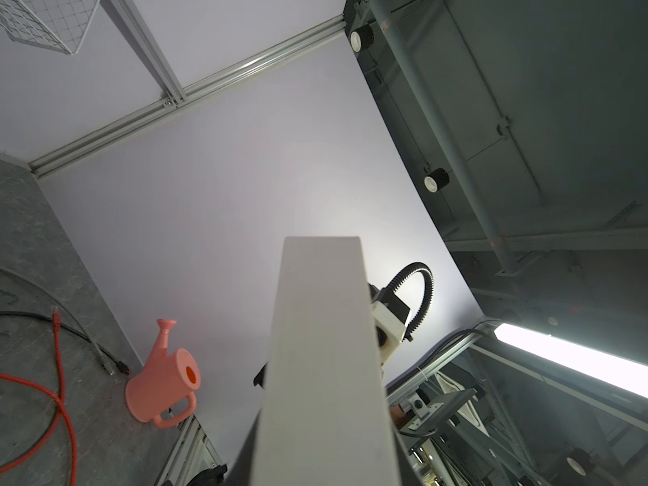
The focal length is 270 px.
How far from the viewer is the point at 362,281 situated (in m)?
0.090

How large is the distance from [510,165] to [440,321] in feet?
8.305

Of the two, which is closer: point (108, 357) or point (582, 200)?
point (108, 357)

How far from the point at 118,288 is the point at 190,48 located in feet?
1.956

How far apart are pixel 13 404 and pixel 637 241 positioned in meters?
2.754

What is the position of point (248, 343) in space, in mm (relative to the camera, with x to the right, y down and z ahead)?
(-223, 274, 795)

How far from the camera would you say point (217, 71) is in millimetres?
755

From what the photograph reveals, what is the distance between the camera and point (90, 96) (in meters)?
0.600

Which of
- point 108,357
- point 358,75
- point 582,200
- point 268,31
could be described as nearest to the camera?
point 108,357

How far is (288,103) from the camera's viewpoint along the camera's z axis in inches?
32.80

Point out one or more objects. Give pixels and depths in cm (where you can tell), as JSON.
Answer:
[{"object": "orange cable", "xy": [59, 357]}, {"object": "pink watering can", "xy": [165, 379], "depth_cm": 57.2}]

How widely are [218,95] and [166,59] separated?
180mm

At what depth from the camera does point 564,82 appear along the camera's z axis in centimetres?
213.7

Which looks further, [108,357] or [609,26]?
[609,26]

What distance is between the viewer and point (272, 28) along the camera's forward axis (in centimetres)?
73.3

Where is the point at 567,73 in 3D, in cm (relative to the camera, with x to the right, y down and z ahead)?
(182.0, -119.3, 209.5)

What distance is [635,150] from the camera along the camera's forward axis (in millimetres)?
1951

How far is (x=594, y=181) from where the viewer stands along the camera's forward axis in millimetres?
2231
